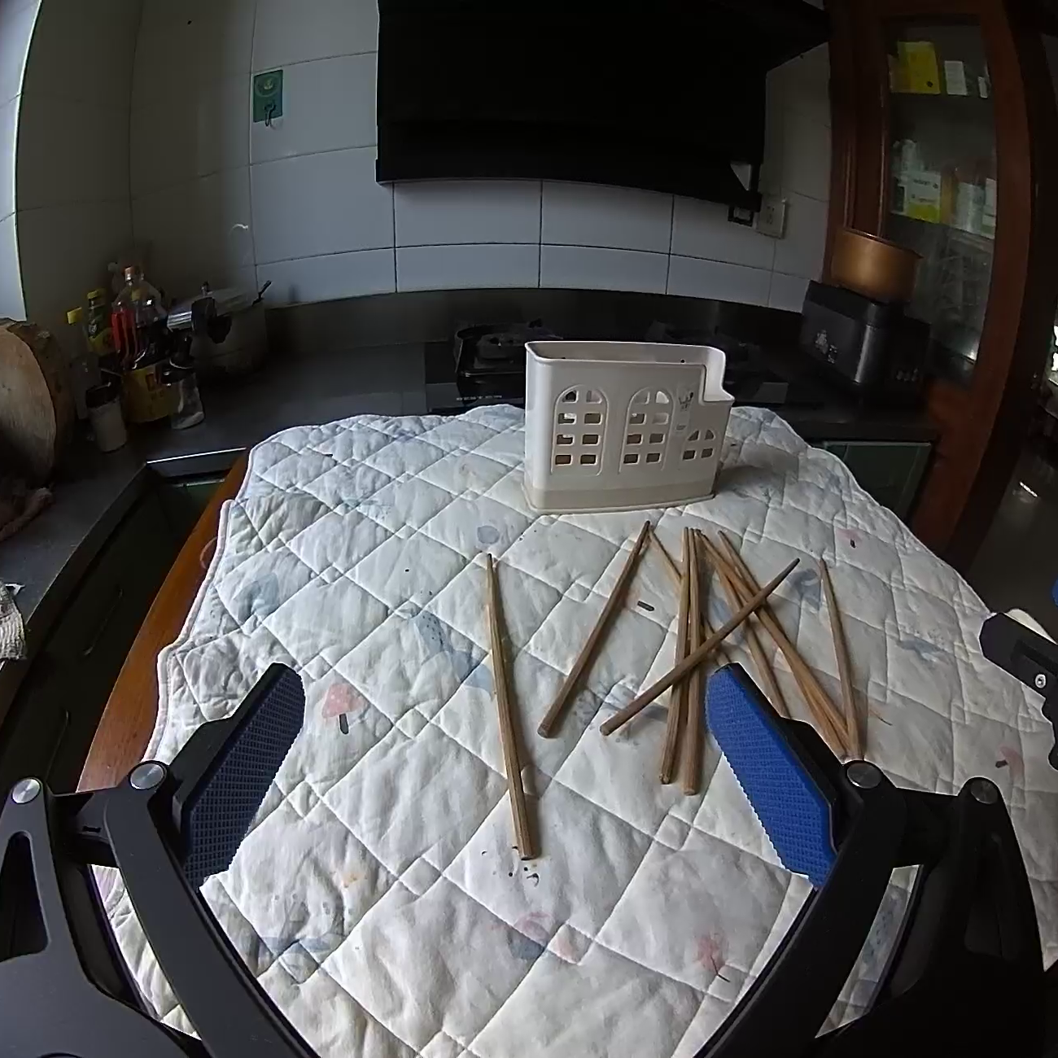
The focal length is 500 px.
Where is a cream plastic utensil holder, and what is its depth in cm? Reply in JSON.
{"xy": [622, 420], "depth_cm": 41.5}
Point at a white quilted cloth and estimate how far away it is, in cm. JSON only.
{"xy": [378, 898], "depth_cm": 18.4}
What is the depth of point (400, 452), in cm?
56.2
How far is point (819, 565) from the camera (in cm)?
39.5
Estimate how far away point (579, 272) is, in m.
1.080
